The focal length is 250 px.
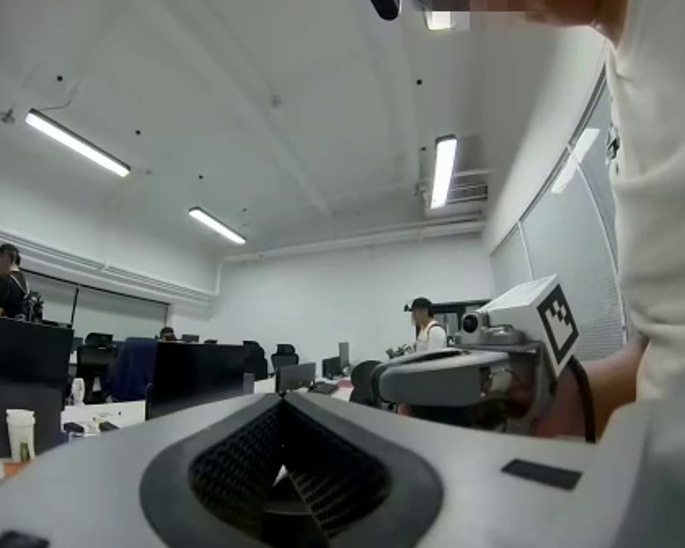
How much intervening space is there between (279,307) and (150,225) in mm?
2858

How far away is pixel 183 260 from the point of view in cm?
413.5

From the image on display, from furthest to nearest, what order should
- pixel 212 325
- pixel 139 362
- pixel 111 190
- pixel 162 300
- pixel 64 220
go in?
pixel 212 325
pixel 162 300
pixel 111 190
pixel 64 220
pixel 139 362

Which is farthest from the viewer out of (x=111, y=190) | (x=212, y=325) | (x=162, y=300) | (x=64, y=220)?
(x=212, y=325)

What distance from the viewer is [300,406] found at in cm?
9.5

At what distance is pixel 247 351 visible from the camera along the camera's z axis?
4.464 feet

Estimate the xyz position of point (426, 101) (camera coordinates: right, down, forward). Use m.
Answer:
(1.073, -1.978, 2.565)

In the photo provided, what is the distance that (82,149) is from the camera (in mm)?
1372

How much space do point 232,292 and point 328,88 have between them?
13.443ft

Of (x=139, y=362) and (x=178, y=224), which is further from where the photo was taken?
(x=178, y=224)

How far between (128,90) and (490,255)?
506.5cm

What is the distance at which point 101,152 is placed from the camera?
1.537 meters

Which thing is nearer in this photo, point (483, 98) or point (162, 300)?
point (483, 98)

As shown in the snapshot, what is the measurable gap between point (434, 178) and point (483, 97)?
1.278m

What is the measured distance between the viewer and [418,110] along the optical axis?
268.4 cm

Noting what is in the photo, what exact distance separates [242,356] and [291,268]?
335.4 centimetres

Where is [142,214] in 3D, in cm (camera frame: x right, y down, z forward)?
(-346.4, -107.0, 332.8)

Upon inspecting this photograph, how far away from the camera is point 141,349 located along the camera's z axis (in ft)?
4.589

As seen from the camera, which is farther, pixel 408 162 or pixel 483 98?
pixel 408 162

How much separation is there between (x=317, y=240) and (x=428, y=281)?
1.993 meters

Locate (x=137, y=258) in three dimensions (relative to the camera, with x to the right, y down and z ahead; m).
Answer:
(-3.398, -0.250, 3.200)

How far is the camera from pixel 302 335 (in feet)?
13.731

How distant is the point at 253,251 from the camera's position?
15.521ft
